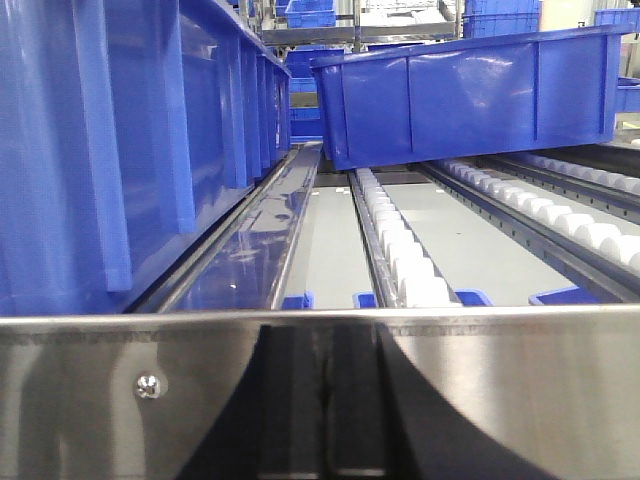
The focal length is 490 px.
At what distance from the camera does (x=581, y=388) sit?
0.510 feet

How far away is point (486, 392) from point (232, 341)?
8.1cm

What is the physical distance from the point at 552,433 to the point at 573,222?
278 mm

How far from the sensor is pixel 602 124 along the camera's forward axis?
765mm

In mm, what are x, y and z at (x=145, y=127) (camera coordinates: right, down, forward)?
(-91, -51, 263)

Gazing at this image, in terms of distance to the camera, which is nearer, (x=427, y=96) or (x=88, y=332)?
(x=88, y=332)

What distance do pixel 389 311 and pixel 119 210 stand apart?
12.5cm

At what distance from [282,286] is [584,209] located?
0.528 metres

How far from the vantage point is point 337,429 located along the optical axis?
0.259ft

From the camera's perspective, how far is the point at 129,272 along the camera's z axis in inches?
8.57

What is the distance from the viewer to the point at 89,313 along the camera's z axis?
0.201 m

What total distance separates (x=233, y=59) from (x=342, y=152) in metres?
0.346

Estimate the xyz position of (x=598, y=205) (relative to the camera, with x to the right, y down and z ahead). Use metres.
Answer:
(0.344, -0.022, 0.620)

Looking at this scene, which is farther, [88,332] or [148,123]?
[148,123]

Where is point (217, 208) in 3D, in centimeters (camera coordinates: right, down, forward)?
(-8.5, -1.2, 41.5)

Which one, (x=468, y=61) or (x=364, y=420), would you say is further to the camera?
(x=468, y=61)

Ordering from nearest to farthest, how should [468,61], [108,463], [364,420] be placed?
[364,420], [108,463], [468,61]

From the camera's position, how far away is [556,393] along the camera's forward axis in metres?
0.155

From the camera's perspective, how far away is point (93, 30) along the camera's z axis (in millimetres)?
193

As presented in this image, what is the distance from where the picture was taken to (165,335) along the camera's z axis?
15.8 cm

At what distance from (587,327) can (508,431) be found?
1.60 inches

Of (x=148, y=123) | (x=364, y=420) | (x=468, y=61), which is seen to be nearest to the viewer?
(x=364, y=420)

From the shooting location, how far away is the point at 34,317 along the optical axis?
0.163m
